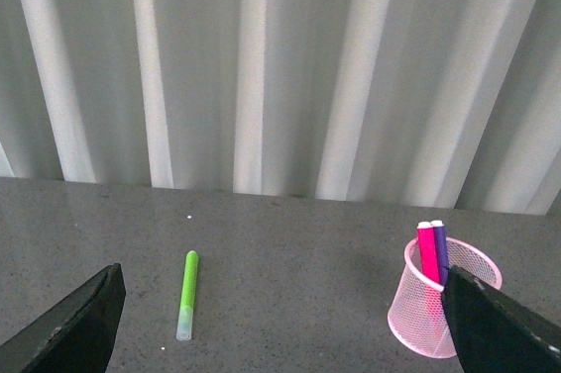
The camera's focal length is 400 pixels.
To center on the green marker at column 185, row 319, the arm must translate left.
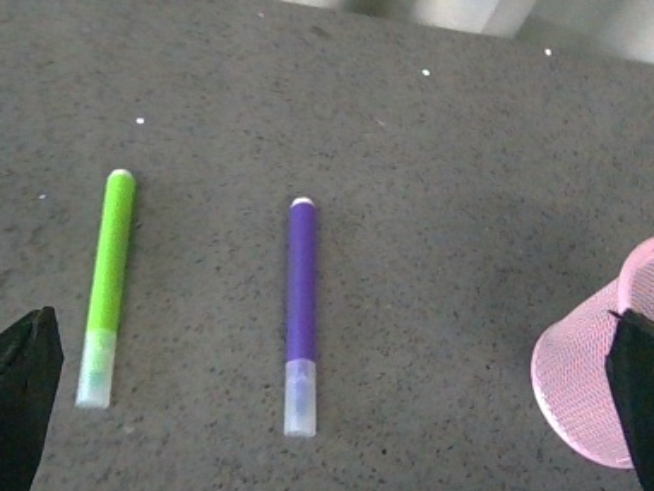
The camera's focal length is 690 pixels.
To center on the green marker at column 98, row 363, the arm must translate left.
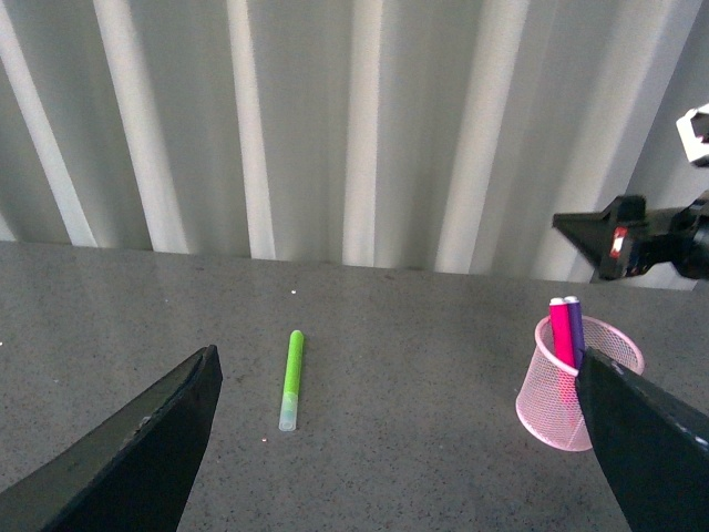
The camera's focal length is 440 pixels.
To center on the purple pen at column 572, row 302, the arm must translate right.
